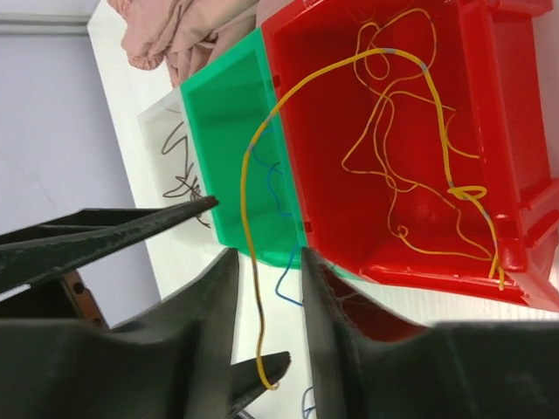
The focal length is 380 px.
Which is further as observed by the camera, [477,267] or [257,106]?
[257,106]

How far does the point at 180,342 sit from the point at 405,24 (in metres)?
0.237

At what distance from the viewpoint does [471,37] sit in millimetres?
138

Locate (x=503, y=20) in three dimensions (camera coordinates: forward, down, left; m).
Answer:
(0.148, -0.074, -0.088)

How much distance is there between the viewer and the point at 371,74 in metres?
0.250

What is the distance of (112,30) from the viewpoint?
2.014 ft

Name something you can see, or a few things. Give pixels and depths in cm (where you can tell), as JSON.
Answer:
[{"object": "yellow wire", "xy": [259, 349]}, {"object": "red bin", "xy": [515, 131], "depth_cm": 15.1}, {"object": "yellow cable", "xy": [324, 71]}]

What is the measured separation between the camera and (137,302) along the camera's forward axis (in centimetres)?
81.1

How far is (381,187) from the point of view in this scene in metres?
0.265

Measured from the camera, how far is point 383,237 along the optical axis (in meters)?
0.264

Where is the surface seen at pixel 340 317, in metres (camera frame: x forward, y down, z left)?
(0.079, 0.022, -0.013)

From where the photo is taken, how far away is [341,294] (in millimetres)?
94

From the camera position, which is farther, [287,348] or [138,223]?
[287,348]

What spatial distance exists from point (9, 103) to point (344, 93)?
69.3 cm

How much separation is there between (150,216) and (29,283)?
0.046 m

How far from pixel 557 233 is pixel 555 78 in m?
0.078

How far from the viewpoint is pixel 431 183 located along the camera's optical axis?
24.4 centimetres

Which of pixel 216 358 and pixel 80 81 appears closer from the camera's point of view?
pixel 216 358
